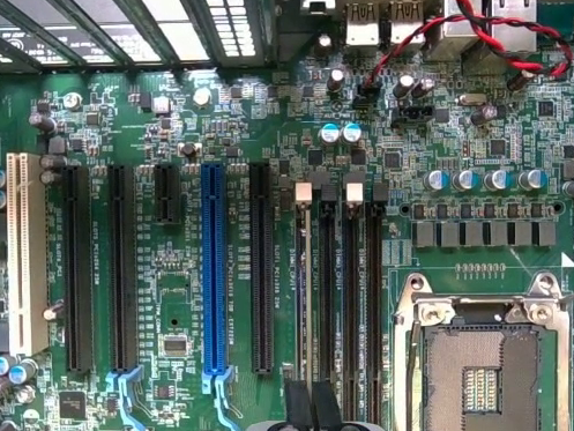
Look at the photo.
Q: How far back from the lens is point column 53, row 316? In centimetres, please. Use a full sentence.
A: The depth of point column 53, row 316 is 19.1cm.
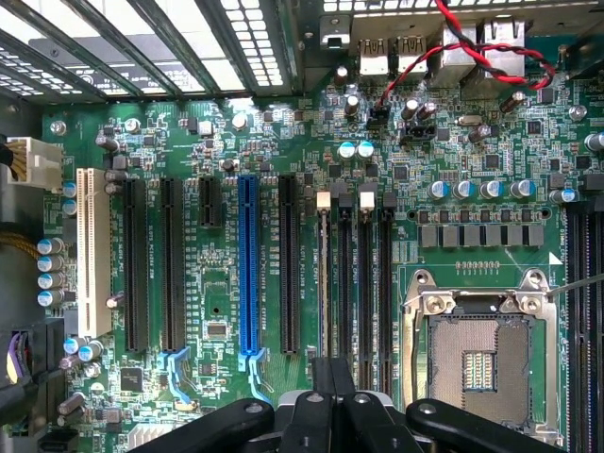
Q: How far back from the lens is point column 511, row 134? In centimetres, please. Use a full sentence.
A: The depth of point column 511, row 134 is 18.7cm.
